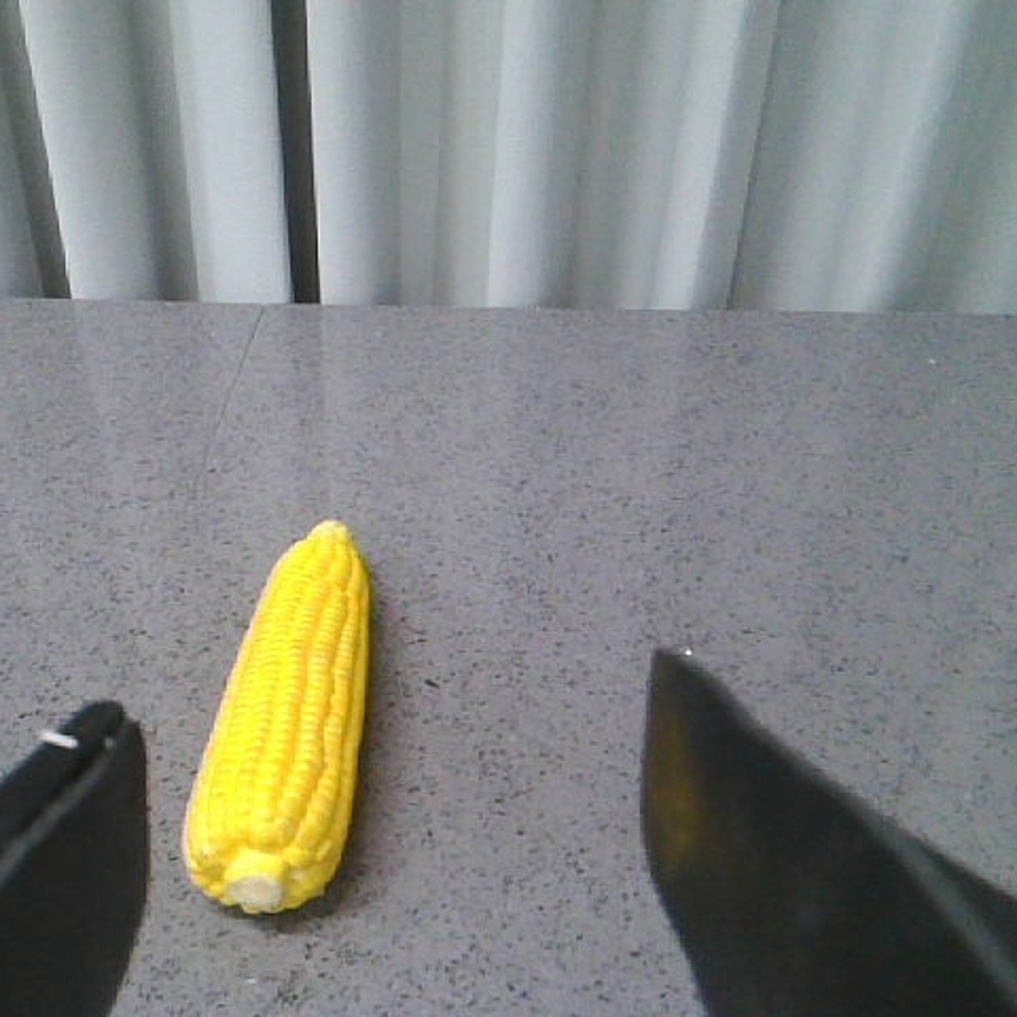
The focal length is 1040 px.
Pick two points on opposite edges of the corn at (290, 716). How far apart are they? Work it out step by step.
True size ≈ 4.8 cm
Edges: (223, 697), (360, 736)
Size in pixels = √((360 − 223)² + (736 − 697)²) = 142 px
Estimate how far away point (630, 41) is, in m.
0.625
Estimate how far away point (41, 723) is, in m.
0.395
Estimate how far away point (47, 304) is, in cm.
71.9
